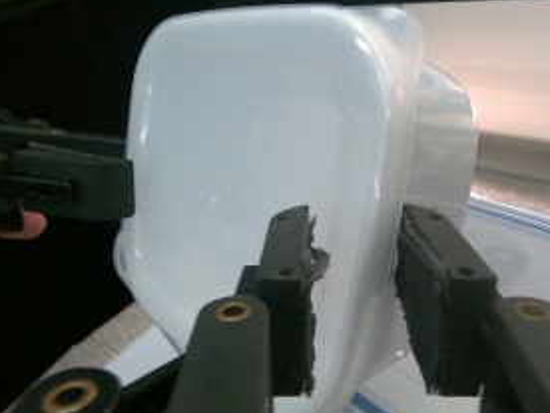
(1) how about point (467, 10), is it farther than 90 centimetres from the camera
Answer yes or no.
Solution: Yes.
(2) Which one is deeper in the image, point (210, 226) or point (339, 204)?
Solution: Point (210, 226).
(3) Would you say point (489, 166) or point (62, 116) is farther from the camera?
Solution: Point (489, 166).
